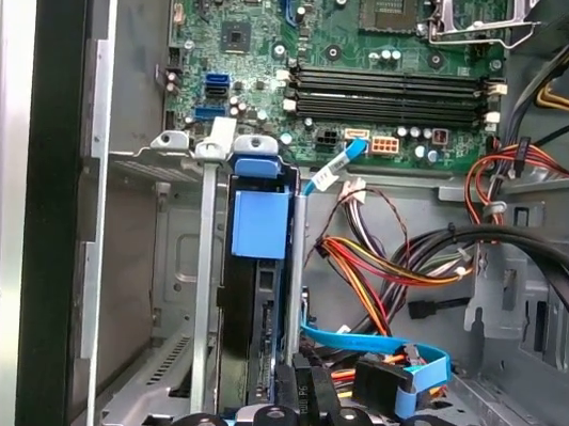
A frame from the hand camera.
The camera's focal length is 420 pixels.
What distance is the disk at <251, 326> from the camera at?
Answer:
roughly 0.173 m
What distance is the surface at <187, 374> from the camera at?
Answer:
roughly 0.234 m
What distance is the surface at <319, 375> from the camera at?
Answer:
roughly 0.140 m
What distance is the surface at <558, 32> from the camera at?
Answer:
roughly 0.289 m
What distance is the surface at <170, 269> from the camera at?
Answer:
roughly 0.324 m
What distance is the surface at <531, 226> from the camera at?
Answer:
roughly 0.269 m
